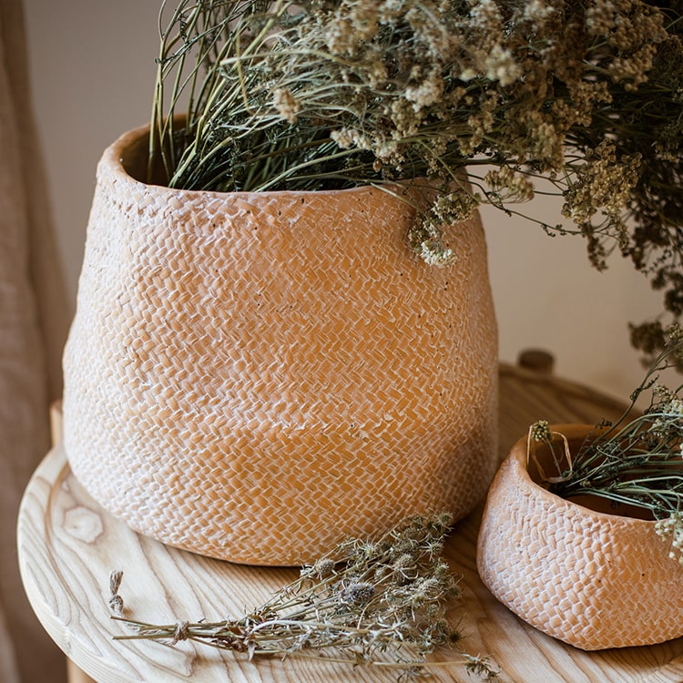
larger camera distance the white dried flower cluster at pixel [602, 185] or the planter rim at pixel [141, 135]:
planter rim
depth to the small planter rim at pixel [534, 486] (cm):
74.6
depth of the large terracotta planter at pixel [275, 367] (cm):
75.5
